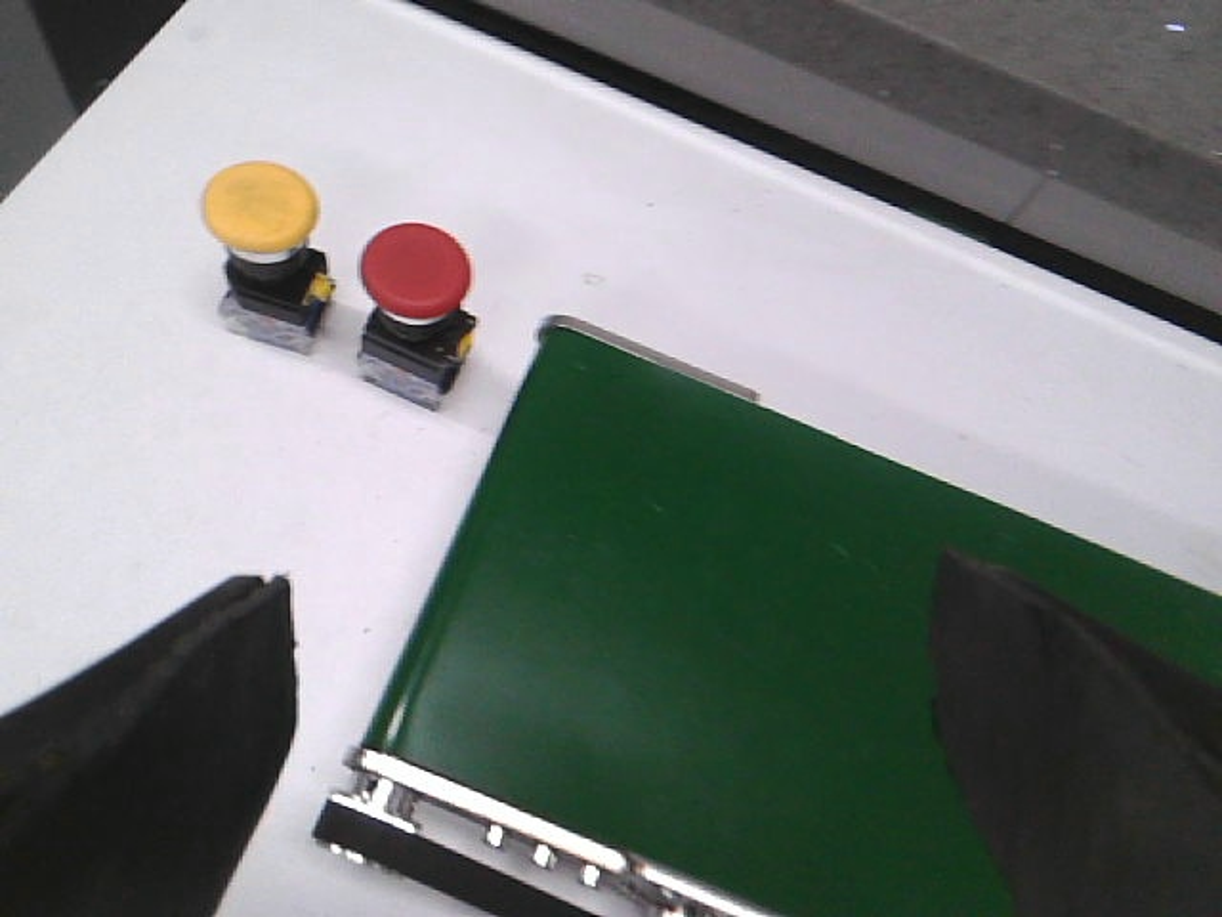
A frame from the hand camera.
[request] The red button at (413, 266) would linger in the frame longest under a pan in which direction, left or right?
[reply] left
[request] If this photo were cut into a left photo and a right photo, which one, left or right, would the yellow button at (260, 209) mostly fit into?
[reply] left
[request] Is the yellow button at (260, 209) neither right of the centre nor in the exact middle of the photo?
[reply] yes
